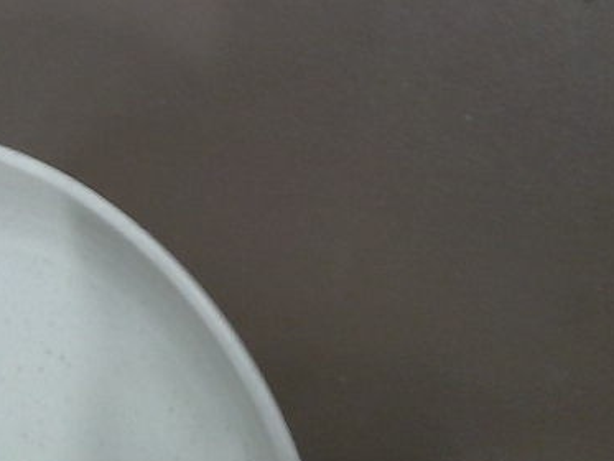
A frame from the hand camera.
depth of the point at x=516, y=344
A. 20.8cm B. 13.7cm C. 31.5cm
A
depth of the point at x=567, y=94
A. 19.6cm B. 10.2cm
A
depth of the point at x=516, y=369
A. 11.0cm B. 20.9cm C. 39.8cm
B
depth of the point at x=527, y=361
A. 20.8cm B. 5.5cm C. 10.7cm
A
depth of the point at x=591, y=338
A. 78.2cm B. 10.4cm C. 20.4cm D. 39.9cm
C
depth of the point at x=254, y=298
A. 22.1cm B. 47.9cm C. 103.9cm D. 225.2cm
A
